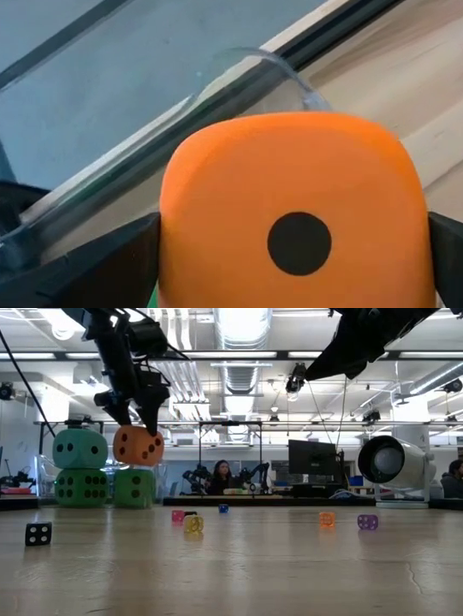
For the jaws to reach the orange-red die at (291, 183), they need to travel 0.2 cm to the left, 1.7 cm up and 0.8 cm back.
